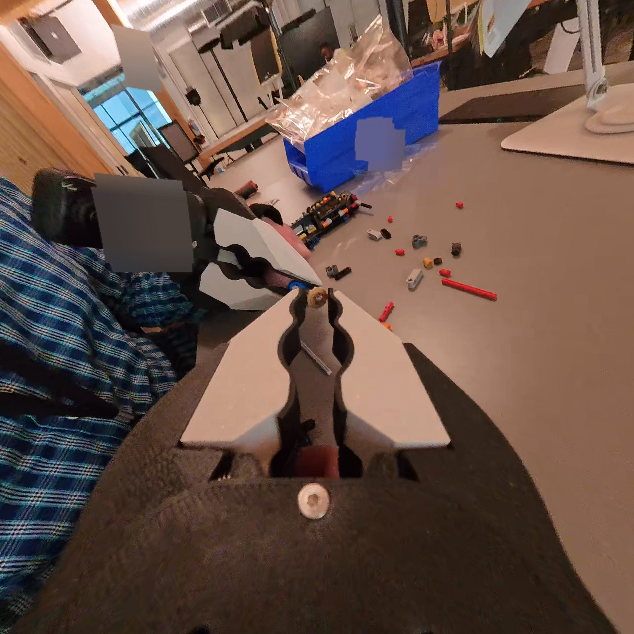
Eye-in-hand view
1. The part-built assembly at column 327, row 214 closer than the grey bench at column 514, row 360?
No.
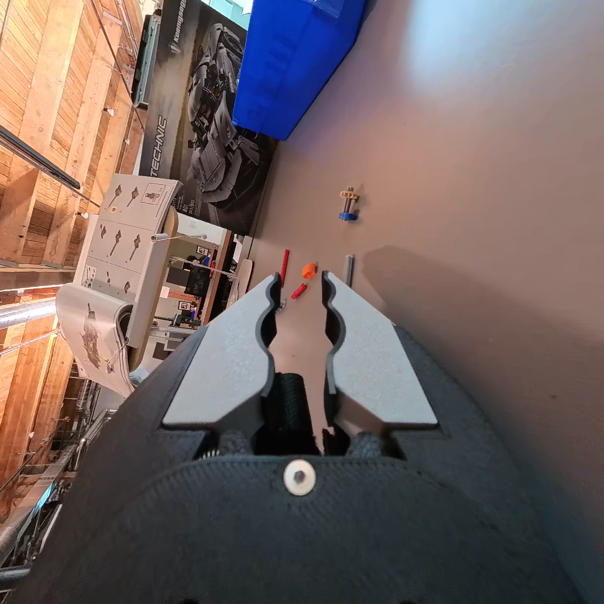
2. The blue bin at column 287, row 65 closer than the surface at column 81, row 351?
Yes.
